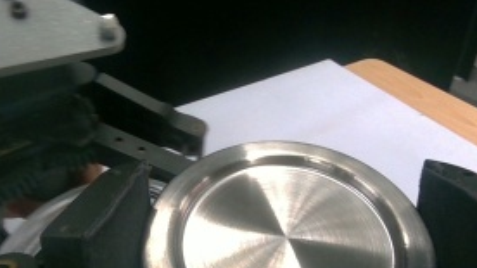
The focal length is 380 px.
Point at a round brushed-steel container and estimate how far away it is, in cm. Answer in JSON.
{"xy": [289, 267], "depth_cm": 8.0}
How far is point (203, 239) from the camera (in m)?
0.084
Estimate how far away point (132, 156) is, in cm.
15.3
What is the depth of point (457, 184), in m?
0.083
